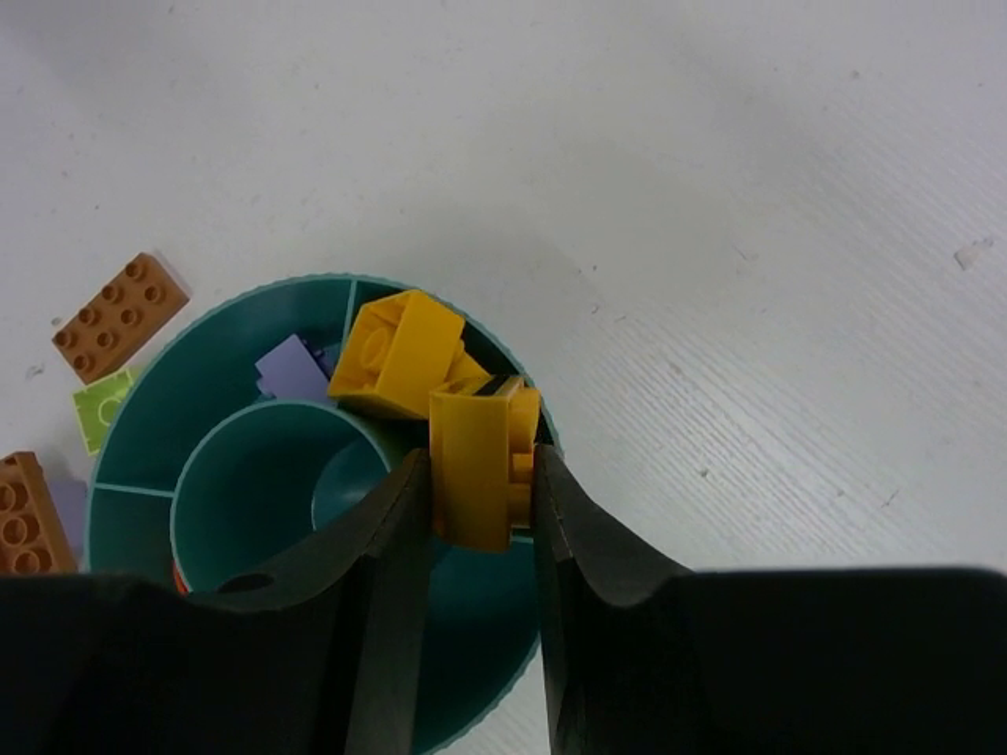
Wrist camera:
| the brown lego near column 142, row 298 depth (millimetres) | 295 |
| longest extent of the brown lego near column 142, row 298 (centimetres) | 6 |
